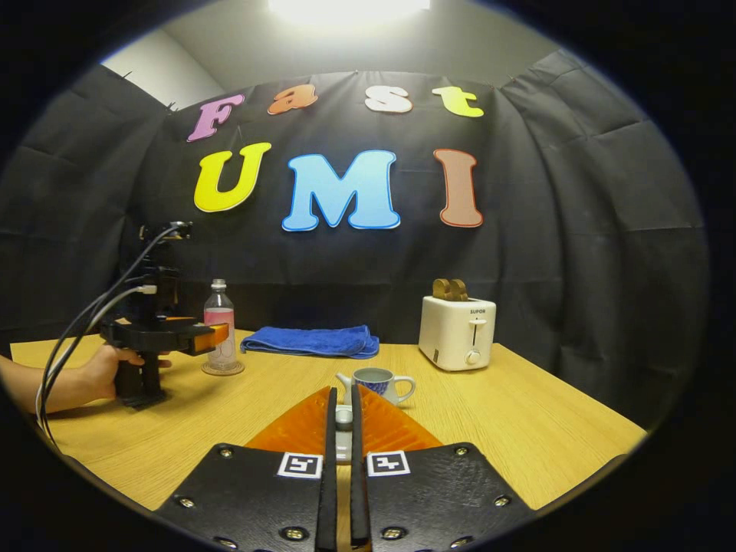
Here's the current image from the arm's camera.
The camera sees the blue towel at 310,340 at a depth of 0.599 m.
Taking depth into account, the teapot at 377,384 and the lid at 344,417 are 0.205 m apart.
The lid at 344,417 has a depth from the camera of 0.106 m.
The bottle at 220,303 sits 0.390 m from the camera.
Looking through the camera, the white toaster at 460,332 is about 0.462 m away.
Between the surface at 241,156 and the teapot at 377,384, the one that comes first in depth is the teapot at 377,384.
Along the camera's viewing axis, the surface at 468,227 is 0.715 m out.
